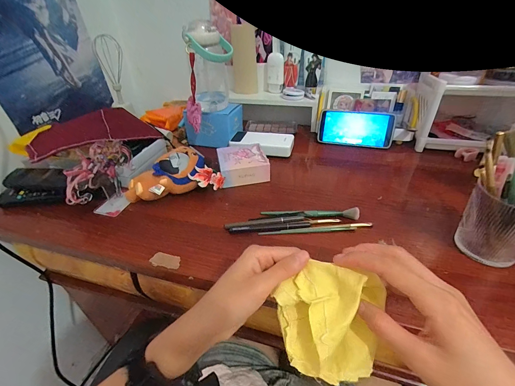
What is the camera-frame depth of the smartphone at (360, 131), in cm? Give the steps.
Opposite edges: (319, 125), (393, 131)
Real size across the view ≈ 17.7 cm
Size in pixels = √((393 - 319)² + (131 - 125)²) = 74 px
Focal length ≈ 260 px
Depth = focal length · real size / size in pixels = 260 · 17.7 / 74 = 62.2 cm
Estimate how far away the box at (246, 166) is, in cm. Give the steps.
Opposite edges: (219, 168), (269, 160)
Real size across the view ≈ 10.2 cm
Size in pixels = √((269 - 219)² + (168 - 160)²) = 51 px
Depth = focal length · real size / size in pixels = 260 · 10.2 / 51 = 52.0 cm
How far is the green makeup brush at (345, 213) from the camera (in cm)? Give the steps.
Opposite edges: (260, 213), (359, 213)
Real size across the view ≈ 16.2 cm
Size in pixels = 359 - 260 = 99 px
Depth = focal length · real size / size in pixels = 260 · 16.2 / 99 = 42.5 cm
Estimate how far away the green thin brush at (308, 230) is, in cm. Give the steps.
Opposite edges: (258, 233), (372, 225)
Real size across the view ≈ 17.8 cm
Size in pixels = √((372 - 258)² + (233 - 225)²) = 114 px
Depth = focal length · real size / size in pixels = 260 · 17.8 / 114 = 40.6 cm
